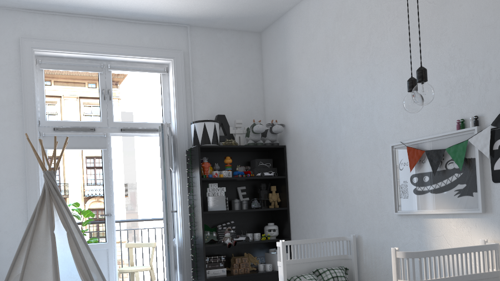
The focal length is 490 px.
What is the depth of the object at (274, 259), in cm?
488.4
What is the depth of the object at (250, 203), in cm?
482.0
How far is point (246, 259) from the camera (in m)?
4.784
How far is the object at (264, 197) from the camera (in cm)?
491.9
